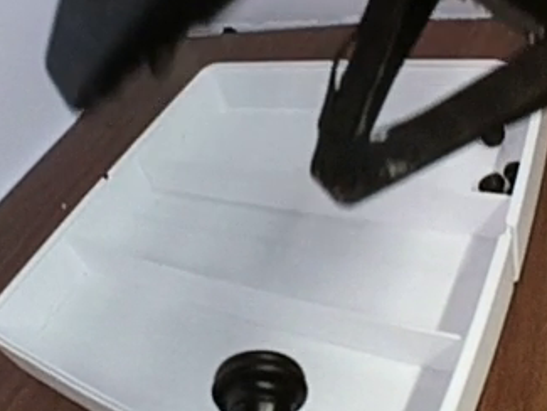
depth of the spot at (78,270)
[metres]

0.362 m

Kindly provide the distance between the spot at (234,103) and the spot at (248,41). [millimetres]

136 mm

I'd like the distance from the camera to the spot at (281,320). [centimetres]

28.1 cm

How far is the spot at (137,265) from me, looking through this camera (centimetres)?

34.5 cm

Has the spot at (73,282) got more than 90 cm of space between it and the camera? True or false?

false

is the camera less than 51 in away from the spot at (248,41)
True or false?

true

